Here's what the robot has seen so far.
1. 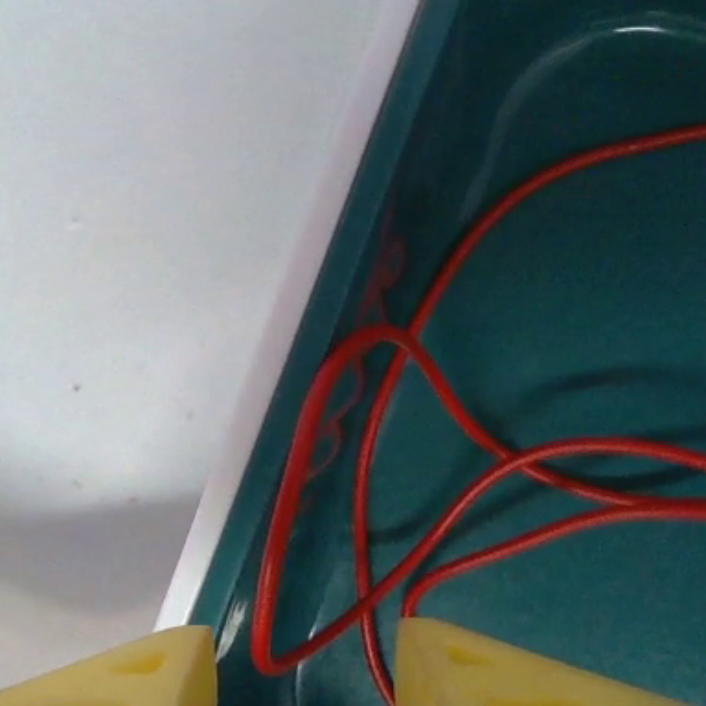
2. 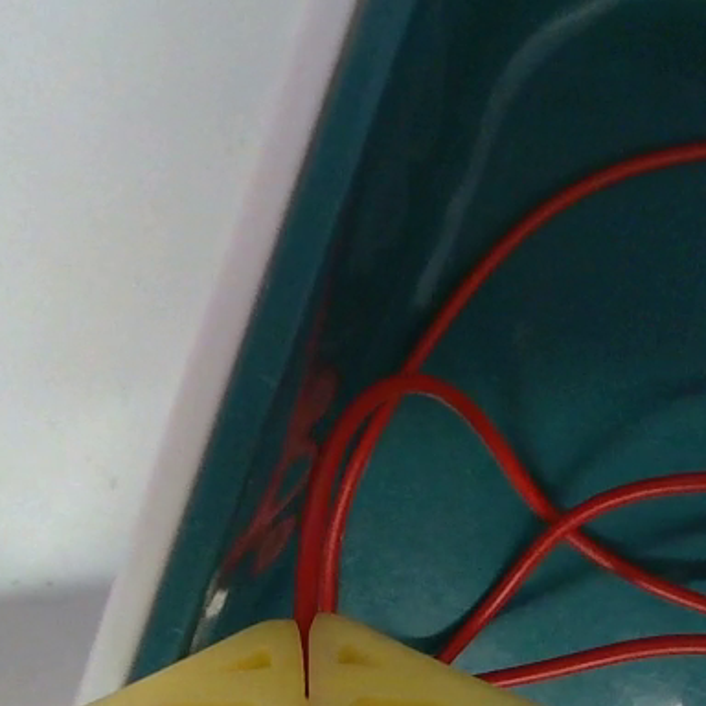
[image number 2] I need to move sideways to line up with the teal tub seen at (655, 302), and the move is 0.067 metres to the right.
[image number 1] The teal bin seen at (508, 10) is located 0.130 metres from the end effector's fingertips.
